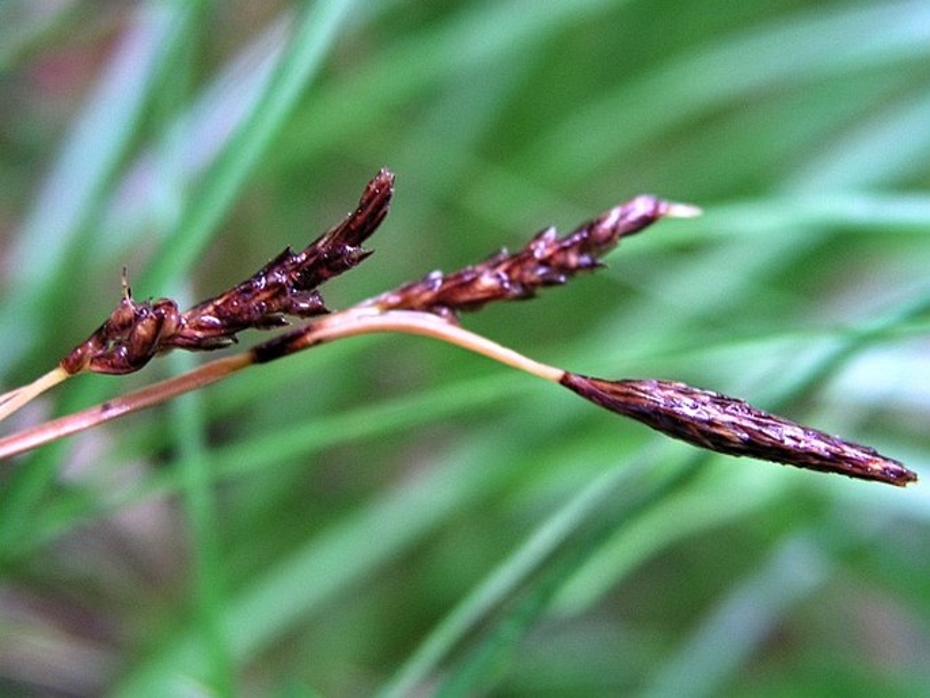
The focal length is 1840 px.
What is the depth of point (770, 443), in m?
0.07
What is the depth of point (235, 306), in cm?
6.8
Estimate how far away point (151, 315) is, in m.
0.07
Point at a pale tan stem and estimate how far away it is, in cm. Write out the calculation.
Position in the image: (425, 330)
Edges: (317, 322), (564, 371)
Size in pixels = sqrt((564 - 317)^2 + (371 - 322)^2) = 252 px
Real size ≈ 1.0 cm
Distance = focal length * real size / size in pixels = 1840 * 1.0 / 252 = 7.3 cm
